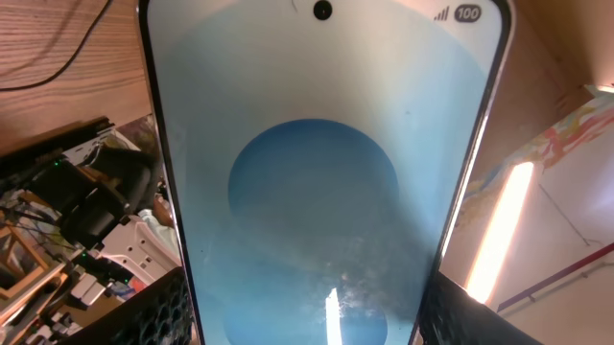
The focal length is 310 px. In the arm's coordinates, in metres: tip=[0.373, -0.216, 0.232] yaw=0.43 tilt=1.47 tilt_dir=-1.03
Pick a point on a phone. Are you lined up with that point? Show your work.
Phone: at (320, 95)
Spot straight below the gripper: (304, 283)
Error right in the picture ~ 0.044 m
Error up in the picture ~ 0.014 m
Picture right, in the arm's axes = (cos(yaw), sin(yaw)) = (cos(0.43), sin(0.43)) = (0.909, 0.417)
Picture up, in the arm's axes = (-sin(yaw), cos(yaw)) = (-0.417, 0.909)
Move = error right * picture right + error up * picture up = 0.044 * (0.909, 0.417) + 0.014 * (-0.417, 0.909) = (0.034, 0.031) m
Goal = tip + move = (0.373, -0.216) + (0.034, 0.031) = (0.407, -0.185) m
Length of the move = sqrt(0.034**2 + 0.031**2) = 0.046 m
Lined up (within 0.02 m)? 0.046 >= 0.02, so no
